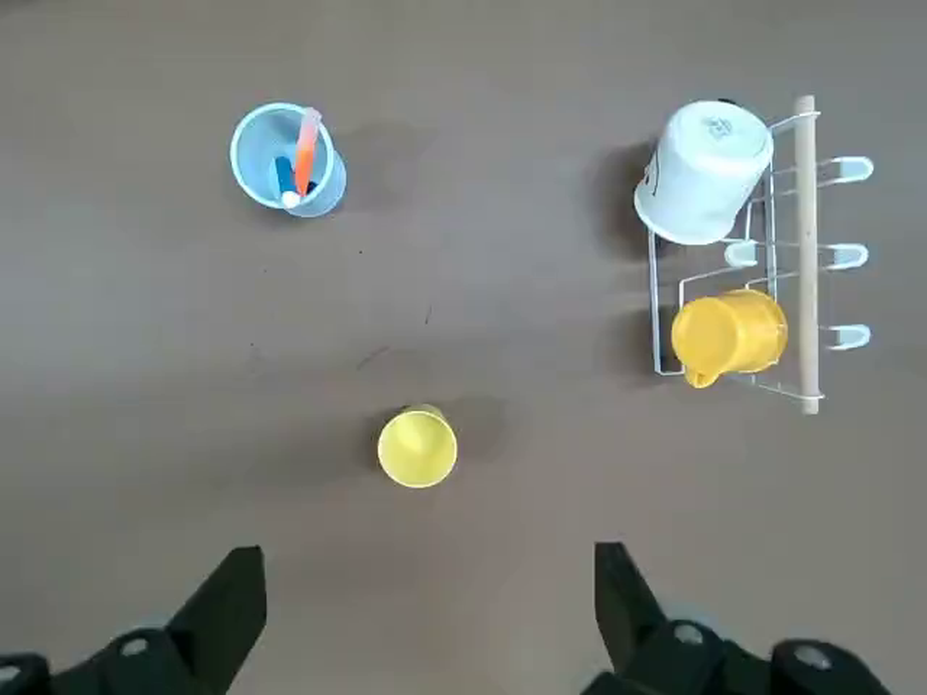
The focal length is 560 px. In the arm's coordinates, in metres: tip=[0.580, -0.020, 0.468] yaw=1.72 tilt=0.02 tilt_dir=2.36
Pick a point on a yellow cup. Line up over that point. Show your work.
Yellow cup: at (417, 446)
Spot straight below the gripper: (452, 356)
Offset right in the image ≈ -0.037 m
Offset up in the image ≈ -0.093 m
Image right, in the arm's axes = (cos(yaw), sin(yaw)) = (cos(1.72), sin(1.72)) = (-0.149, 0.989)
Image up, in the arm's axes = (-sin(yaw), cos(yaw)) = (-0.989, -0.149)
Move = offset right × image right + offset up × image up = -0.037 × (-0.149, 0.989) + (-0.093) × (-0.989, -0.149) = (0.097, -0.023) m
Goal = tip + move = (0.580, -0.020) + (0.097, -0.023) = (0.677, -0.043) m
Length of the move = √(0.097² + (-0.023)²) = 0.100 m
Lined up to begin with (within 0.02 m)? 0.100 ≥ 0.02, so no
